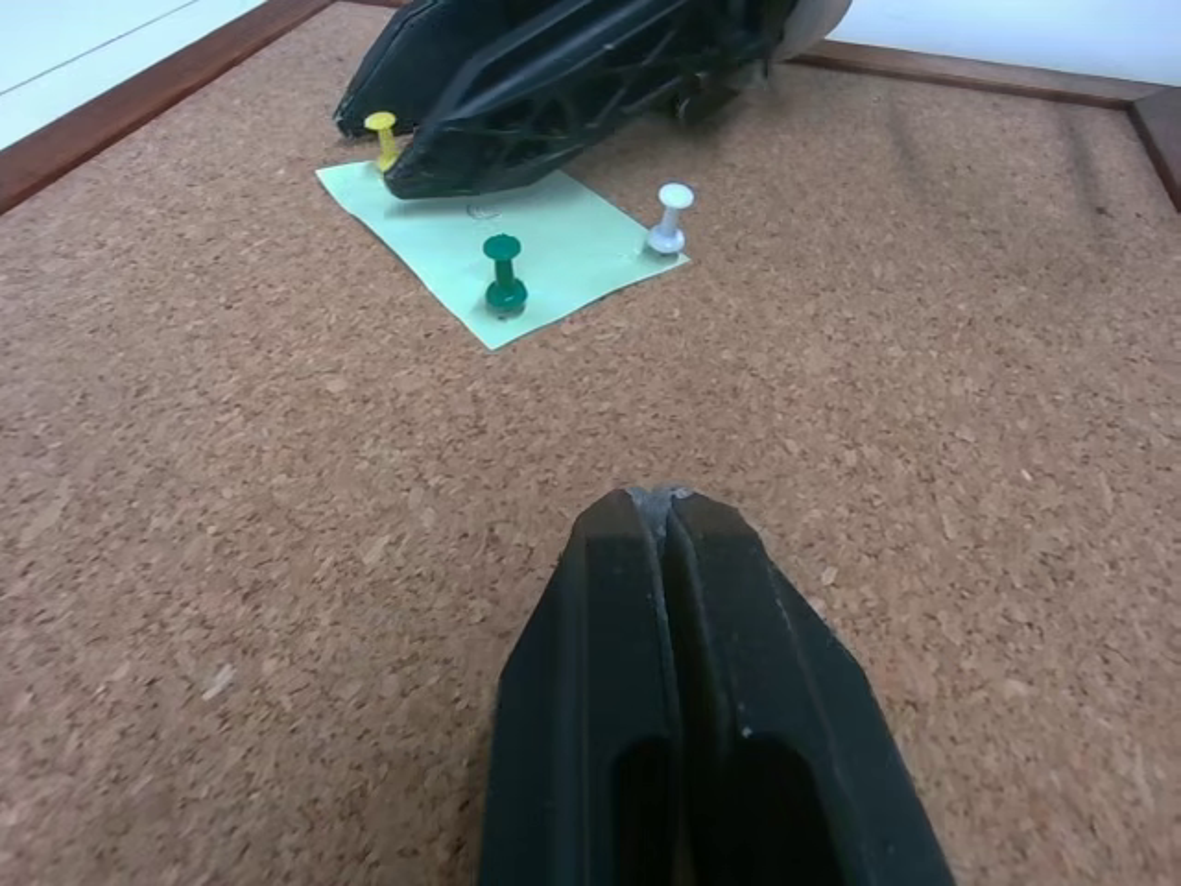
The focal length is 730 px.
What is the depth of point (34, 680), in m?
0.090
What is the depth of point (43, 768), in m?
0.083
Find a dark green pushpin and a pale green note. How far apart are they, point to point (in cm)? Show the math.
Dark green pushpin: at (506, 294), depth ≈ 13.6 cm
Pale green note: at (584, 250), depth ≈ 15.4 cm
Difference in the image plane ≈ 1.9 cm
Depth difference = 15.4 - 13.6 = 1.8 cm
Distance = √(difference in the image plane² + depth difference²) = √(1.9² + 1.8²) = 2.6 cm
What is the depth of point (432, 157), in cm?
15.2
